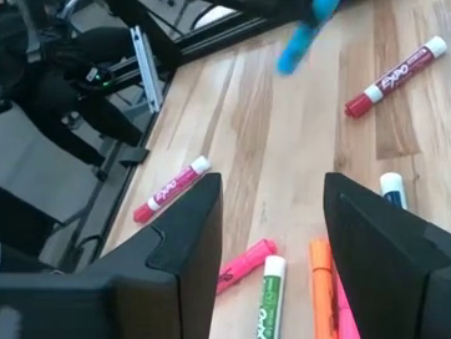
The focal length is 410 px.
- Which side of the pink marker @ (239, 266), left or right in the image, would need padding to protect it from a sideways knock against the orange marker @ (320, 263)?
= right
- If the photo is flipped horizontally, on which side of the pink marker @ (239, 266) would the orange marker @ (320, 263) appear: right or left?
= left
